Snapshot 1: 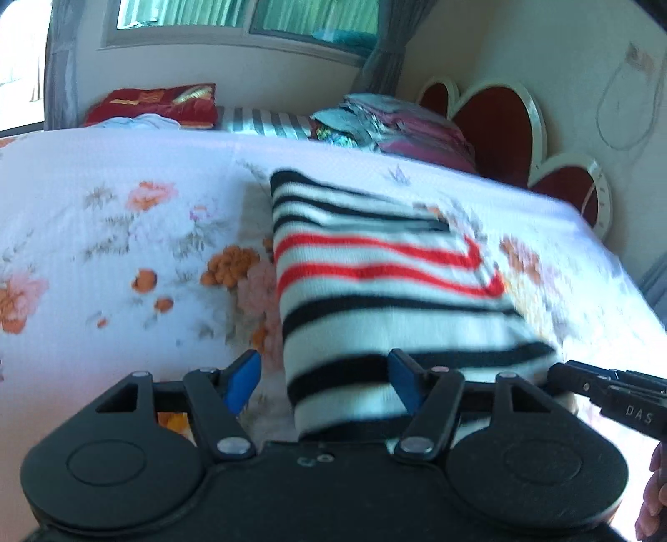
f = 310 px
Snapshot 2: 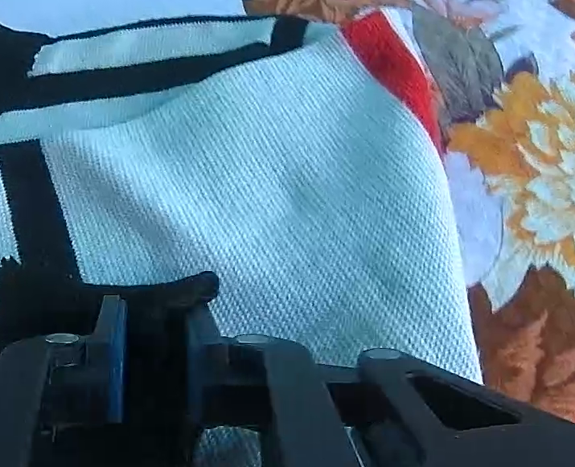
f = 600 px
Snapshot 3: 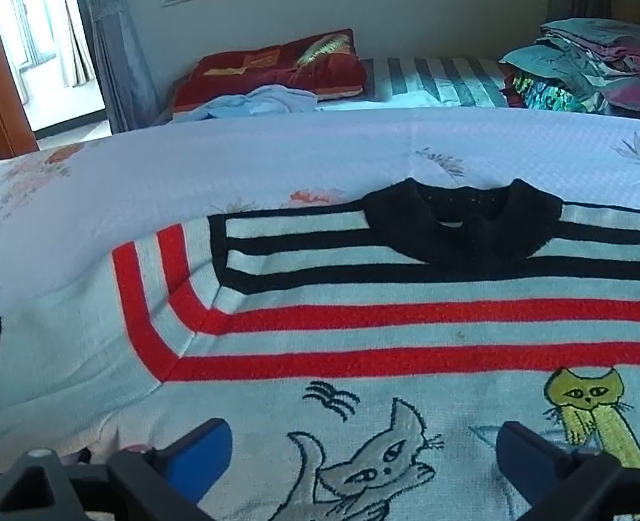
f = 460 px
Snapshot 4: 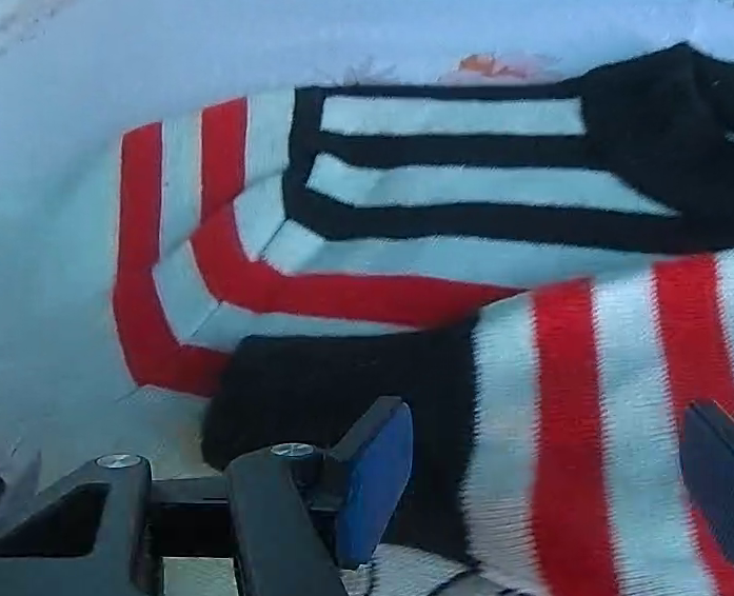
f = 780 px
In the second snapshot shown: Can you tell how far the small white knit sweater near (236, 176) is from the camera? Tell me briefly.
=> It's about 19.2 cm away.
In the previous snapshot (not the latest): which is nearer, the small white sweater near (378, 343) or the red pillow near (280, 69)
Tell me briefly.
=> Looks like the small white sweater.
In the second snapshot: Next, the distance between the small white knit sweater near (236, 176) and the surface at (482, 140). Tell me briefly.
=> Roughly 9.4 cm in a straight line.
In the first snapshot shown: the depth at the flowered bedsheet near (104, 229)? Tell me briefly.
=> It's roughly 23.4 cm from the lens.
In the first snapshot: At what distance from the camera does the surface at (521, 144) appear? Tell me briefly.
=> 101.7 cm, roughly.
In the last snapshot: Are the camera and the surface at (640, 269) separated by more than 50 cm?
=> No.
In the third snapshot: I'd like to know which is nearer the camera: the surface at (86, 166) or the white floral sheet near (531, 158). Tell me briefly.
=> Pretty sure it's the white floral sheet near (531, 158).
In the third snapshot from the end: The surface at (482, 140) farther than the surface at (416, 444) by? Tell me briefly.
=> I'd say 14.4 cm.
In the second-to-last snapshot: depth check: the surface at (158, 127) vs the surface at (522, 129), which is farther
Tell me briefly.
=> The more distant is the surface at (158, 127).
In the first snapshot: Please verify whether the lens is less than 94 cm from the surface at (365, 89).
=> No.
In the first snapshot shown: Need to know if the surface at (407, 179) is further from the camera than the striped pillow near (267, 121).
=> No.
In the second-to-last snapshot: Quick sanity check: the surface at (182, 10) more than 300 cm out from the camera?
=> No.
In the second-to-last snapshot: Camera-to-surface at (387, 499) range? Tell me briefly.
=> Roughly 18.4 cm from the viewpoint.
